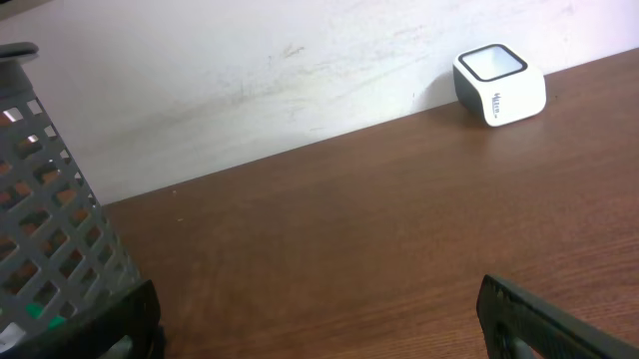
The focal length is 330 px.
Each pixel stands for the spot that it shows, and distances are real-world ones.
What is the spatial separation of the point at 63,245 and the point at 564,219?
437 millimetres

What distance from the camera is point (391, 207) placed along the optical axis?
1.310 feet

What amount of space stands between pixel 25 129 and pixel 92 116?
16.97 inches

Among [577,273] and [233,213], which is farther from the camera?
[233,213]

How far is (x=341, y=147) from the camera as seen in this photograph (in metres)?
0.58

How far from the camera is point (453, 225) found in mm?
342

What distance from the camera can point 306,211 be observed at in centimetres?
44.7

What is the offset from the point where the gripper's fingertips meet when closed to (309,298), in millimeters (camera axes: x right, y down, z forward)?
(-11, 83, 223)

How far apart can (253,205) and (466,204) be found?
1.000 ft

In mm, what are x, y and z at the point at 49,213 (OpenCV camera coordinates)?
(-211, 26, 249)

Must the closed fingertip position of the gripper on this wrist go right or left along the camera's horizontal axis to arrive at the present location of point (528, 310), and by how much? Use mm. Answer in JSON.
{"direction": "right", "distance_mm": 49}

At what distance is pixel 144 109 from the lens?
0.61 metres

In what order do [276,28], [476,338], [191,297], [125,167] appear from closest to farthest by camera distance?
[476,338]
[191,297]
[276,28]
[125,167]

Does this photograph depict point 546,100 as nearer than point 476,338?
No

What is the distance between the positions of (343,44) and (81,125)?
52.4cm

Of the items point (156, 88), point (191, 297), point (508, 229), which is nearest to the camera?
point (508, 229)

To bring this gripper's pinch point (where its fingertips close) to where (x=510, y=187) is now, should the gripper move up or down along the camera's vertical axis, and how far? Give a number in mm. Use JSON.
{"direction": "up", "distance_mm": 25}

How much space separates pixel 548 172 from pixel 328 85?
36.7 cm

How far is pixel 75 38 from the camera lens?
0.55 meters

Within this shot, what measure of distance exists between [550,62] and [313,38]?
422 millimetres

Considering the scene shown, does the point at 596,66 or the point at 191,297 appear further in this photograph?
the point at 596,66

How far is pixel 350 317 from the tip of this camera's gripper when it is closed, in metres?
0.21

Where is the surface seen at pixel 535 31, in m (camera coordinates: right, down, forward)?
(0.363, -0.252, 0.541)

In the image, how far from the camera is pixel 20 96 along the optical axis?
0.814 feet

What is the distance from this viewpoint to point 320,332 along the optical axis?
282 mm

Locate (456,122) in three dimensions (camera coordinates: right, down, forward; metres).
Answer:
(0.224, -0.096, 0.533)

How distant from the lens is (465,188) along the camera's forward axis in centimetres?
38.6
